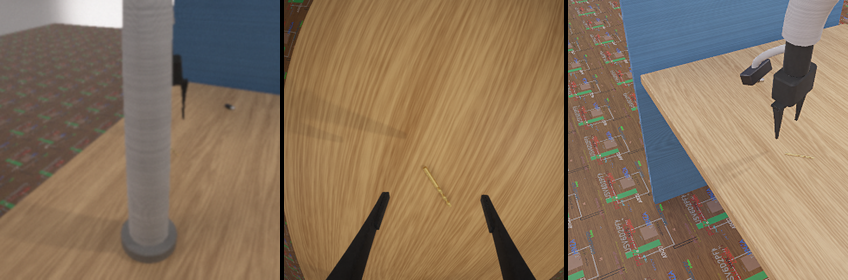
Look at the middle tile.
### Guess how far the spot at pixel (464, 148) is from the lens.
6.7 inches.

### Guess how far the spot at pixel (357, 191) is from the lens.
7.2 inches.

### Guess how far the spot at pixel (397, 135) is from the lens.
6.5 inches.

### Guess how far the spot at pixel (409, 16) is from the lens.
5.1 inches.

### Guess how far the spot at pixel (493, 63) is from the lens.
5.7 inches.

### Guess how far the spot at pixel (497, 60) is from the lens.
5.7 inches.

